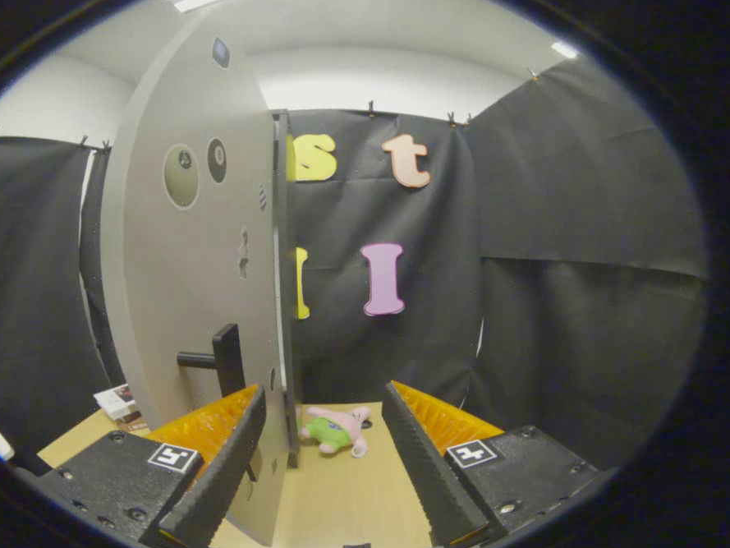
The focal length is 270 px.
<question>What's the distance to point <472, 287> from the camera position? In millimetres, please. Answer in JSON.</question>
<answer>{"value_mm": 1117}</answer>
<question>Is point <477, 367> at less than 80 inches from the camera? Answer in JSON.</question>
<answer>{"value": true}</answer>
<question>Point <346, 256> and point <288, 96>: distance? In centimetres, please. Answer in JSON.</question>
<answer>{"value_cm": 97.4}</answer>
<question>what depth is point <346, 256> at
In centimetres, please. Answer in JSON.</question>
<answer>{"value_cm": 104.5}</answer>
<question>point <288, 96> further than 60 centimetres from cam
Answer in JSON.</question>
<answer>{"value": true}</answer>
